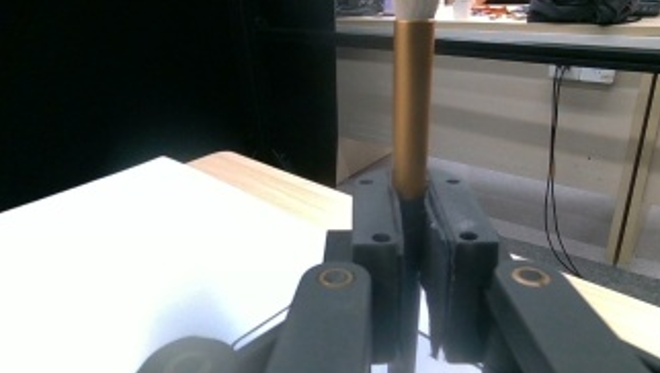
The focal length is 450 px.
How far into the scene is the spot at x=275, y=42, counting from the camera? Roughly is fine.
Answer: Depth: 151 cm.
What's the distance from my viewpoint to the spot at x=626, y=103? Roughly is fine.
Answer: Around 116 cm.
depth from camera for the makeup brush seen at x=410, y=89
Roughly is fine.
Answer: Depth: 9 cm.
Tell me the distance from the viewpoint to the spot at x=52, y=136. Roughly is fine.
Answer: That's 129 cm.
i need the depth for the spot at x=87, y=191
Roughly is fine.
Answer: Approximately 60 cm.
